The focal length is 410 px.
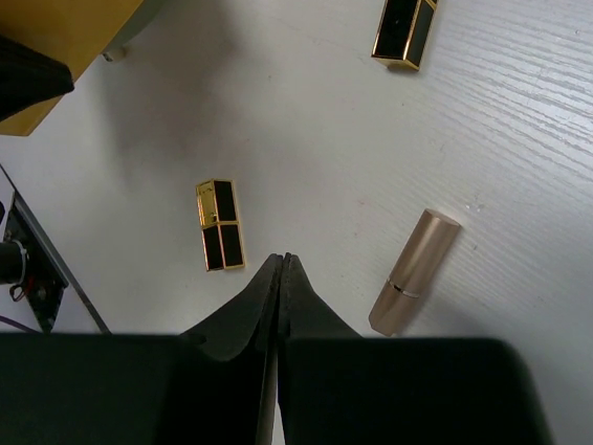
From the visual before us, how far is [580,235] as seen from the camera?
0.198 meters

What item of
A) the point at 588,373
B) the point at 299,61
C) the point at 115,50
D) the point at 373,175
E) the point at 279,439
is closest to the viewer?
the point at 279,439

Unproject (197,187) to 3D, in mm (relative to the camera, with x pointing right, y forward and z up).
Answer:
(-83, 345, 29)

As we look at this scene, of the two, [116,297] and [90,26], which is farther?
[116,297]

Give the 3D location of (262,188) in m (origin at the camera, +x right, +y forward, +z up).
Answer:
(-0.027, 0.328, 0.027)

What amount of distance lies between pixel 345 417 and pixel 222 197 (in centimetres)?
31.7

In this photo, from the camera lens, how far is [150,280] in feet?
1.408

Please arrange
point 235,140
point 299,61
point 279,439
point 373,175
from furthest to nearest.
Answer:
point 235,140
point 299,61
point 373,175
point 279,439

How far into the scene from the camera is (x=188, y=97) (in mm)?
385

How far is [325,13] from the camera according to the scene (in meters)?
0.287

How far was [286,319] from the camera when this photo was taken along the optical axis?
0.088m

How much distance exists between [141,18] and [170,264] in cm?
22.8

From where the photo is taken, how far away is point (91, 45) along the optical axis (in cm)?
28.3

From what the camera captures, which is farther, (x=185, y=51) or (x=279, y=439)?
(x=185, y=51)

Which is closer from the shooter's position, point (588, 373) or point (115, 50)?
point (588, 373)

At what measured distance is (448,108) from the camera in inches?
9.29

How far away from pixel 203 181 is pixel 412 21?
0.198 meters

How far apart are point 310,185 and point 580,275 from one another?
0.565 ft

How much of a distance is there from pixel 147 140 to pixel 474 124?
12.86 inches

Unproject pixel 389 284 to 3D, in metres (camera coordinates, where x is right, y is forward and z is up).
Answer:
(0.056, 0.246, -0.037)

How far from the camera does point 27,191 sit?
0.636 meters

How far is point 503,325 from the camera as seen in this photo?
220 millimetres

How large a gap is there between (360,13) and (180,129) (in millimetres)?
203
